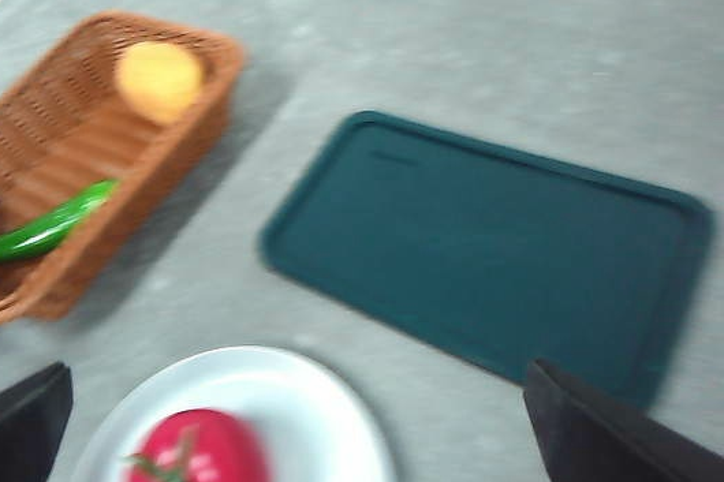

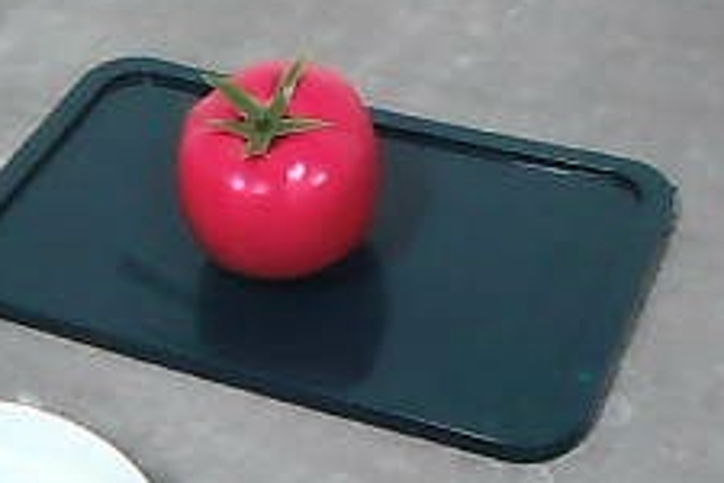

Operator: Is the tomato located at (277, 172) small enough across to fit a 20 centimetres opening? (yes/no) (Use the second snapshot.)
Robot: yes
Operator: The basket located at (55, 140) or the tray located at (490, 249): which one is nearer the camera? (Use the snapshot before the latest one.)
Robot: the tray
